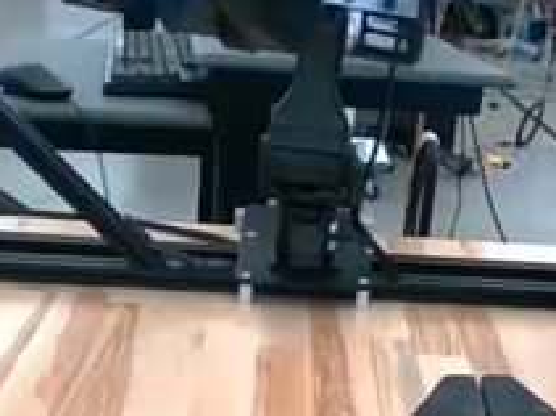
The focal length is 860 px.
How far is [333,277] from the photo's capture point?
0.797 meters

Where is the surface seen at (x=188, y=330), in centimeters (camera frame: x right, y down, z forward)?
(-7.3, 10.4, 72.9)

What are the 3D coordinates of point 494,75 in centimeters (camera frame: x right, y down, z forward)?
(32.2, -19.7, 125.4)

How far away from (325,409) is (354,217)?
0.249 metres

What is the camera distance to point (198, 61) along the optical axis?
1199mm

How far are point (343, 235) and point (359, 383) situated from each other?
0.679 ft

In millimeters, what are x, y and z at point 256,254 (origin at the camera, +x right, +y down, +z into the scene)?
(-18, 45, 826)

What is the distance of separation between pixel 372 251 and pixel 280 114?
0.169 metres

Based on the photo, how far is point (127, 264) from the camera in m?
0.810

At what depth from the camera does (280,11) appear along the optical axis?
41.3cm

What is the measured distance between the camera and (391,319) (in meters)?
0.770

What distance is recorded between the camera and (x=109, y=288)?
804mm

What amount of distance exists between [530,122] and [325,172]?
15.091 feet

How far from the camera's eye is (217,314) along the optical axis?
759 mm

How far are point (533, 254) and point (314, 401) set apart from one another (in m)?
0.389

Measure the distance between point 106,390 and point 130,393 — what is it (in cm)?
1.7

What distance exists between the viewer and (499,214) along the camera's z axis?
3646 mm

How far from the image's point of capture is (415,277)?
833mm
